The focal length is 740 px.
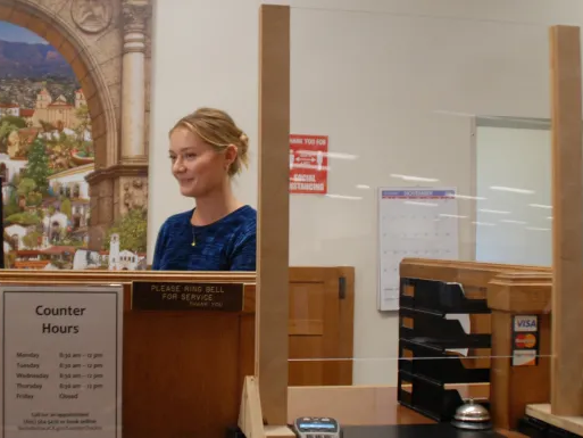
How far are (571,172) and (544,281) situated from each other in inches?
7.4

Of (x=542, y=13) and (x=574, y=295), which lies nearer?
(x=574, y=295)

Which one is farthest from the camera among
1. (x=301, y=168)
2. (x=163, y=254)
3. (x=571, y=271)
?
(x=163, y=254)

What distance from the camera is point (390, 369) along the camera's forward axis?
1.32 meters

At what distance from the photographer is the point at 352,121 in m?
1.19

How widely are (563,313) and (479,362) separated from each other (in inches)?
6.2

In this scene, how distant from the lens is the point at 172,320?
1.14m

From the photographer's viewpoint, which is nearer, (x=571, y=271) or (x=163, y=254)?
(x=571, y=271)

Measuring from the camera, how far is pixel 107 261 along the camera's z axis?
10.9ft

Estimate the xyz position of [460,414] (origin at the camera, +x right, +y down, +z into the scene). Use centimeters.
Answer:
(28, 32, 127)

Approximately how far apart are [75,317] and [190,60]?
252 centimetres

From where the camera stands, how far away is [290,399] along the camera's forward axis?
1.25 m

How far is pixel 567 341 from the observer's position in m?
1.28

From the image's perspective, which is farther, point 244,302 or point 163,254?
point 163,254

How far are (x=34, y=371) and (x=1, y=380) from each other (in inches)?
1.9

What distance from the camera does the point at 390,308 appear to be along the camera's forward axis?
129 cm

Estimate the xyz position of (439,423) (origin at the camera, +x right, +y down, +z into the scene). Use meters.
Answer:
(0.25, 0.34, 1.27)

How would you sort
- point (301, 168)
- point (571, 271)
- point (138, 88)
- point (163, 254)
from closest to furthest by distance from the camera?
1. point (301, 168)
2. point (571, 271)
3. point (163, 254)
4. point (138, 88)

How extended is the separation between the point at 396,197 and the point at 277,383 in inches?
14.7

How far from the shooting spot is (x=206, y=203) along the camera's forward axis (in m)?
2.08

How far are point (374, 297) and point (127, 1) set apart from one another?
2514 millimetres

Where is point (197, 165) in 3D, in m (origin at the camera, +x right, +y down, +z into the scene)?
(-0.26, -0.15, 2.05)

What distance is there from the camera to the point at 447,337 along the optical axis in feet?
4.26
